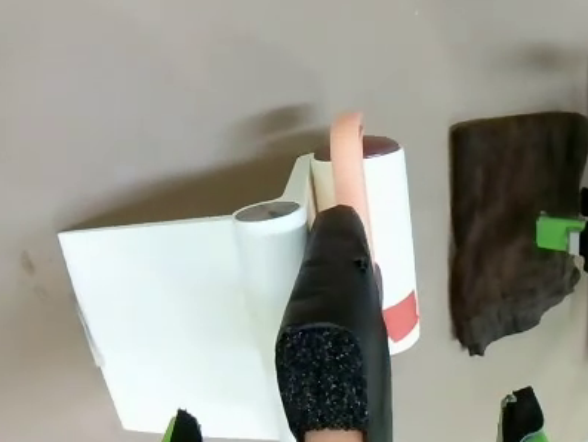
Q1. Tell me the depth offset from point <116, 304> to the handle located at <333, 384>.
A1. Close to -10.0 cm.

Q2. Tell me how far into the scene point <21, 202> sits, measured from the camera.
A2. Point <21, 202> sits about 20.6 cm away.

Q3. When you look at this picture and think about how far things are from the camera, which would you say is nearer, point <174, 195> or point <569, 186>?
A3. It looks like point <174, 195> is nearer.

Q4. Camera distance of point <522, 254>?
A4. I'd estimate 38.4 cm.

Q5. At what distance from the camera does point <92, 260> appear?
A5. Its depth is about 21.5 cm.

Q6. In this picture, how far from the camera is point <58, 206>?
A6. Maybe 21.6 cm.

